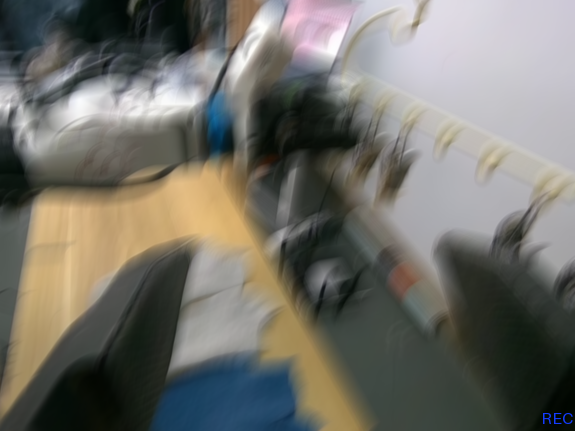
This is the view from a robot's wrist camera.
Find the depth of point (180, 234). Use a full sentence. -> The camera sees point (180, 234) at a depth of 0.487 metres.
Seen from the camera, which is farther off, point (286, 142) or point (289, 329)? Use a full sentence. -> Of point (286, 142) and point (289, 329), the one farther from the camera is point (289, 329).
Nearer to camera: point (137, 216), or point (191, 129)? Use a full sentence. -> Of point (191, 129) and point (137, 216), the one nearer the lens is point (191, 129).
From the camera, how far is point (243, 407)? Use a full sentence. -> The depth of point (243, 407) is 0.306 metres.
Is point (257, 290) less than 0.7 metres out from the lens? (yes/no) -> yes
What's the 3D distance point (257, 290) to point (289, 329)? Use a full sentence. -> The distance from point (257, 290) to point (289, 329) is 0.065 metres.
